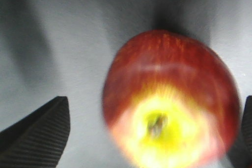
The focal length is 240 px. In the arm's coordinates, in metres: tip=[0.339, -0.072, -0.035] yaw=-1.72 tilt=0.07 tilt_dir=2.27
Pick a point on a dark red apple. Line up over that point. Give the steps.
Dark red apple: at (169, 90)
Going straight down, the gripper lands at: (157, 116)
Error right in the image ≈ 0.006 m
Error up in the image ≈ 0.022 m
Image right, in the arm's axes = (cos(yaw), sin(yaw)) = (cos(-1.72), sin(-1.72)) = (-0.149, -0.989)
Image up, in the arm's axes = (-sin(yaw), cos(yaw)) = (0.989, -0.149)
Move = error right * image right + error up * image up = 0.006 * (-0.149, -0.989) + 0.022 * (0.989, -0.149) = (0.021, -0.009) m
Goal = tip + move = (0.339, -0.072) + (0.021, -0.009) = (0.360, -0.081) m
Length of the move = sqrt(0.021^2 + (-0.009)^2) = 0.023 m
Lined up already (within 0.02 m)? 0.023 >= 0.02, so no
